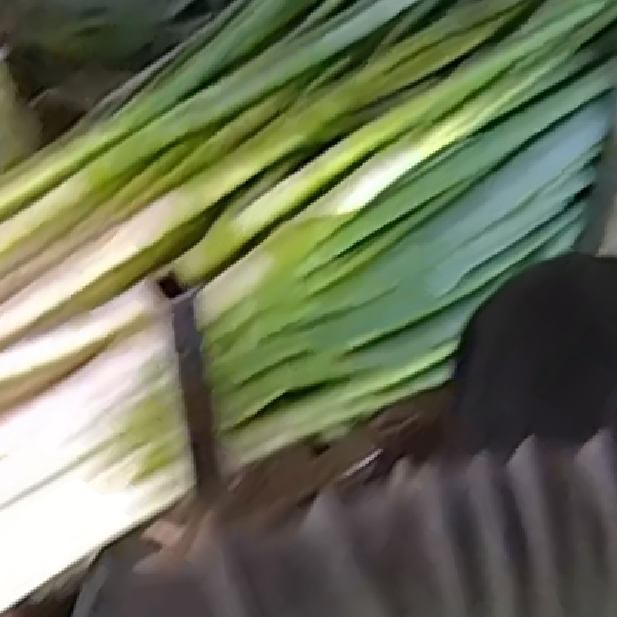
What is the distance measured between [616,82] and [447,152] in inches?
4.65

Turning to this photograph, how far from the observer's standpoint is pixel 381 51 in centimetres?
70.2

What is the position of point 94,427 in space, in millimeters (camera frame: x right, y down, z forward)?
(-138, 77, 641)

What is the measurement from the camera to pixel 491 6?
69.0cm

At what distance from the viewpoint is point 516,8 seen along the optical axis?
69.1 cm

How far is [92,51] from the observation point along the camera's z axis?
1.219m

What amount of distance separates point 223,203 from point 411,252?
132mm

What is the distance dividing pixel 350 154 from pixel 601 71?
169 mm

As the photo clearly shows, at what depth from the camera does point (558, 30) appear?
2.212 feet

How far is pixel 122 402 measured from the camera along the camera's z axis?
63.5 cm

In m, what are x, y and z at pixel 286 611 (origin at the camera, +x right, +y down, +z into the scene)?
(-0.006, 0.084, 0.277)

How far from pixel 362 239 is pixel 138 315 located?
0.545ft

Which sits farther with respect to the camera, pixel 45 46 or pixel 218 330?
pixel 45 46

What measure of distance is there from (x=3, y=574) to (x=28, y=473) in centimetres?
7.8

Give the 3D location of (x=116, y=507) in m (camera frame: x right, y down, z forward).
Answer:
(-0.131, 0.136, 0.677)

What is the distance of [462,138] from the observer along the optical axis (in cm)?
66.6

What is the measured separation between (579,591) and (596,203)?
505 mm

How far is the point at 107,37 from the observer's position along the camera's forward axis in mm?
1213

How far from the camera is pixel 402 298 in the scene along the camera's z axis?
0.712 m

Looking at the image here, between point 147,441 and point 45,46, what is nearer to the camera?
point 147,441
